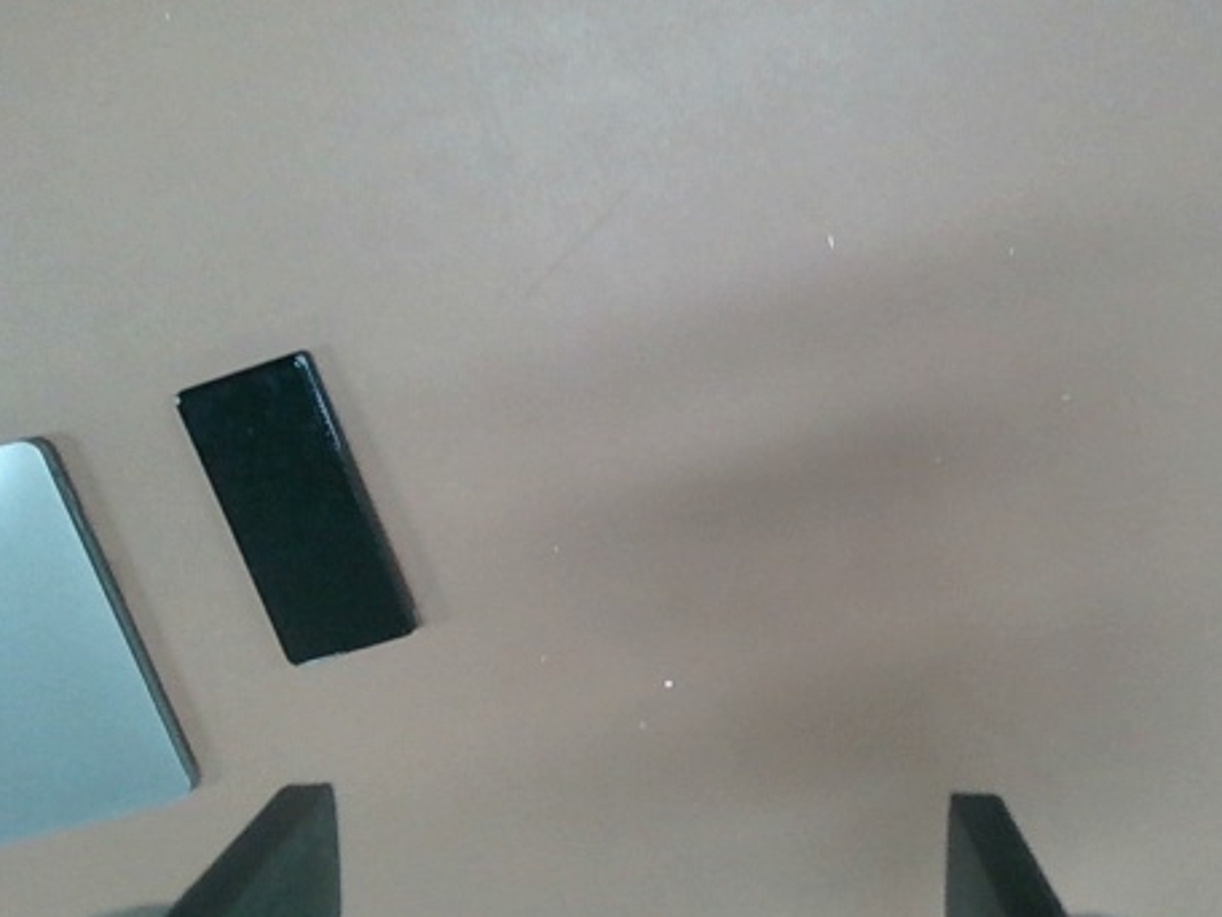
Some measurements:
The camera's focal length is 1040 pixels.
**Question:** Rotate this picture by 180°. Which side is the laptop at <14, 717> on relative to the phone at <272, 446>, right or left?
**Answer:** right

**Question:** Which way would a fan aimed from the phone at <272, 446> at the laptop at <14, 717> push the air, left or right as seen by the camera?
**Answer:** left

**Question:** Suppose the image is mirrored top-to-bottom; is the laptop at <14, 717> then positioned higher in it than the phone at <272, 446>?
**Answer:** yes

